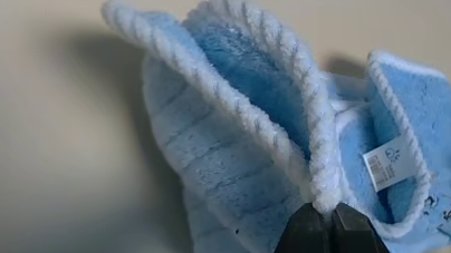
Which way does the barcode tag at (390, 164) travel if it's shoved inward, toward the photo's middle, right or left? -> left
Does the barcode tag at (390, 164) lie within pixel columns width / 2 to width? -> yes
